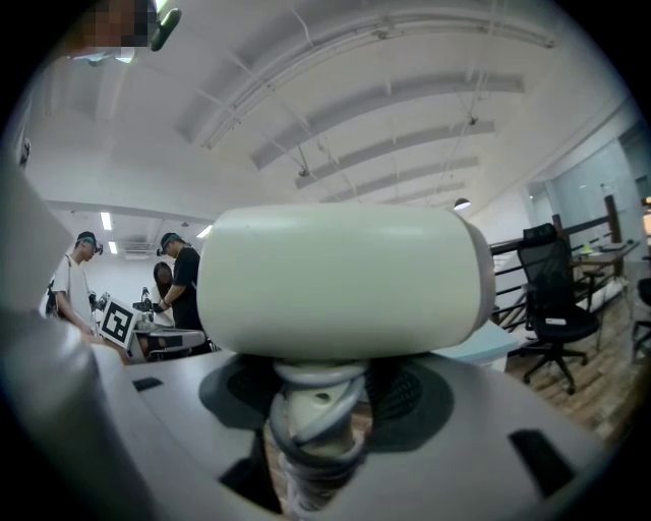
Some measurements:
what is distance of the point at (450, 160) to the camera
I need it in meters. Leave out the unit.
3.43

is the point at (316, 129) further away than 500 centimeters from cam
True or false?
False.

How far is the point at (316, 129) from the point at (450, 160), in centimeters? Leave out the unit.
420

